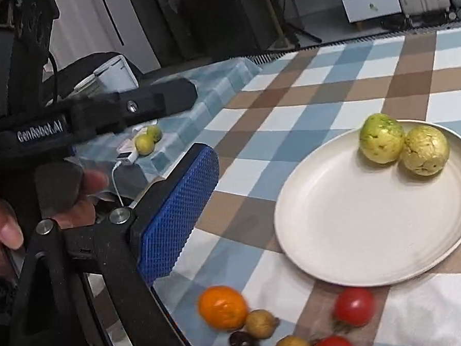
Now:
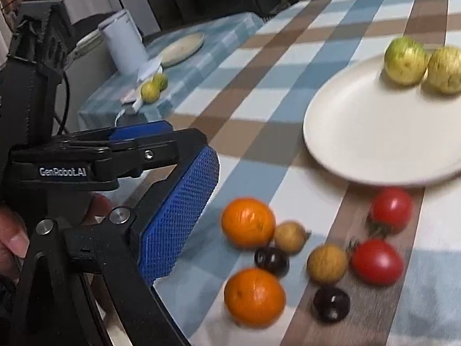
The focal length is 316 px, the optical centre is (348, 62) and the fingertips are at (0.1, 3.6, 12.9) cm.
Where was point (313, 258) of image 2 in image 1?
out of view
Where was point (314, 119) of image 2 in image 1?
[286, 206]
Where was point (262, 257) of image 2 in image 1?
[235, 342]
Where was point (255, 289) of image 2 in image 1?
out of view
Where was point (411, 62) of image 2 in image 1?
[385, 144]
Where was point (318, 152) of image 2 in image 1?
[287, 245]
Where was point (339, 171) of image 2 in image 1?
[306, 267]
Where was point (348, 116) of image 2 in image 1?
[321, 200]
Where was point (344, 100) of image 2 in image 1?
[316, 185]
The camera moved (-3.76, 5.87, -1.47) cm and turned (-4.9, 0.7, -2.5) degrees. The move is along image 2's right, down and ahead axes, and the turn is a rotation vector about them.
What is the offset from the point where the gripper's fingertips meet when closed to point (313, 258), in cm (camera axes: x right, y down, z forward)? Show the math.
In image 1: out of view, so can't triangulate
Depth by eye: about 18.2 cm
Right of the camera: about -2.4 cm
Down from the camera: about 13.3 cm
From the fingertips = (right, down, depth) - fingertips = (-2.4, 13.3, 18.2) - (0.1, 3.6, 12.9) = (-2.5, 9.7, 5.3) cm
Between the fingers? no
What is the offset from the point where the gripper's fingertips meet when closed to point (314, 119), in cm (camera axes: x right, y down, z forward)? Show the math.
In image 1: (286, 206)
Lens distortion: too large to triangulate
Depth by eye: about 32.2 cm
Right of the camera: about -3.5 cm
Down from the camera: about 6.0 cm
From the fingertips = (right, down, depth) - fingertips = (-3.5, 6.0, 32.2) - (0.1, 3.6, 12.9) = (-3.6, 2.4, 19.3) cm
Between the fingers? no
